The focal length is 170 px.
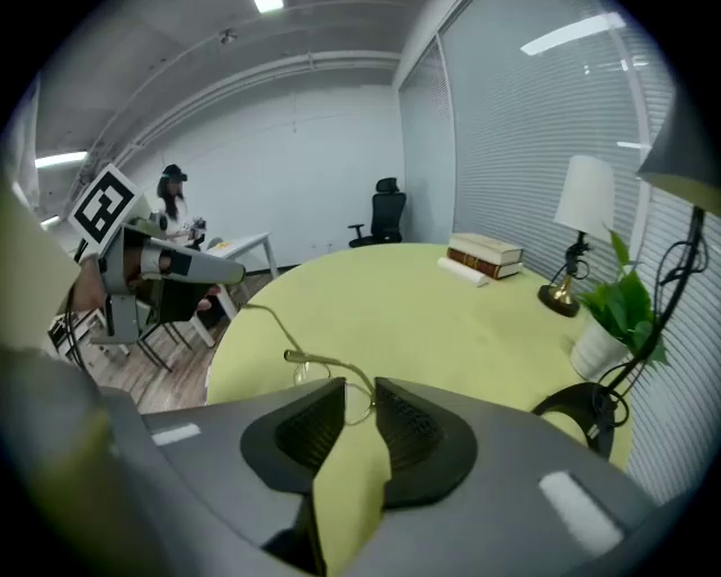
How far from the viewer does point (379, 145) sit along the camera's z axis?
1.84 meters

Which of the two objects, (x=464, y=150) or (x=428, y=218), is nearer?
(x=464, y=150)

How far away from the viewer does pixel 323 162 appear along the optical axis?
6.321ft

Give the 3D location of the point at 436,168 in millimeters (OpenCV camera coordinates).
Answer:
(648, -1044, 1185)

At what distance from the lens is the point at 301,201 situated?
2161 mm

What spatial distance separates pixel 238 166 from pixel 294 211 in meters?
1.11

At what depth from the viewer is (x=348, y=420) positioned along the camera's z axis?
174mm

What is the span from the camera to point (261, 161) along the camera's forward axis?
1815 mm

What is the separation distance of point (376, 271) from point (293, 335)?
0.34 metres

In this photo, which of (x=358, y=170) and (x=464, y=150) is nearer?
(x=464, y=150)

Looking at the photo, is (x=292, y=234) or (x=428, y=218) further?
(x=292, y=234)

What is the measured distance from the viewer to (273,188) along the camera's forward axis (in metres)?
2.03

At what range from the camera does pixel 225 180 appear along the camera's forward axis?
185.2cm

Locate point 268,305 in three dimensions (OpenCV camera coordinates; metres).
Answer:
(-0.241, 0.038, 0.416)

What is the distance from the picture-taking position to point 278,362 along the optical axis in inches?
10.08

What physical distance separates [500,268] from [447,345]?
0.35 meters

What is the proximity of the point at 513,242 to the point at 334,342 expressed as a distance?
36.98 inches

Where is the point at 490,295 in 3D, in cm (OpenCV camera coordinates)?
(33.4, 1.1, 37.2)

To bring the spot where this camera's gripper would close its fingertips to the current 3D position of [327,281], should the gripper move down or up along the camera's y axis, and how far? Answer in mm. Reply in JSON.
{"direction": "up", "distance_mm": 84}

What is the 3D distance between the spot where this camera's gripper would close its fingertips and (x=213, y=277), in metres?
0.16

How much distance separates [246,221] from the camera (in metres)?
2.20

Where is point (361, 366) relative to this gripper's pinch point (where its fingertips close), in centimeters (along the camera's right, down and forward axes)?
(0.8, 6.0, 13.6)

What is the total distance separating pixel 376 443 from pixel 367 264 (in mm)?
528

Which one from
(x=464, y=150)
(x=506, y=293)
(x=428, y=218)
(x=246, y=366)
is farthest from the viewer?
(x=428, y=218)

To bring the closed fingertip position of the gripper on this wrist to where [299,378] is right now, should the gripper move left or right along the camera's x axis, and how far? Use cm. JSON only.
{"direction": "left", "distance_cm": 8.4}

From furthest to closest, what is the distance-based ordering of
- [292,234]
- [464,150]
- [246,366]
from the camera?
1. [292,234]
2. [464,150]
3. [246,366]

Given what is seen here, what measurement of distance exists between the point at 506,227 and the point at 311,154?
2.36 meters
